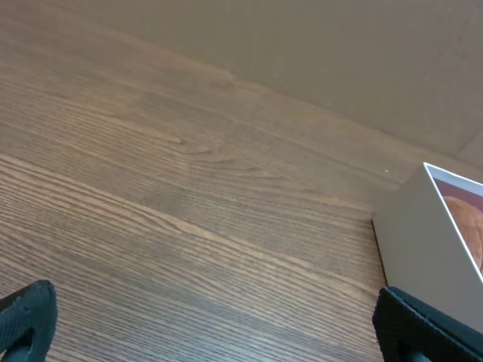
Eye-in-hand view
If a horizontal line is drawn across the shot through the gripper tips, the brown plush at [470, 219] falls above it.
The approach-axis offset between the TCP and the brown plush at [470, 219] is 17.5 cm.
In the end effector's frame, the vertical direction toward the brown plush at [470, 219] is down.
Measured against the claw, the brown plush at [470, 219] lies right.
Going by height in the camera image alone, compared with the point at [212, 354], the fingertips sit higher.
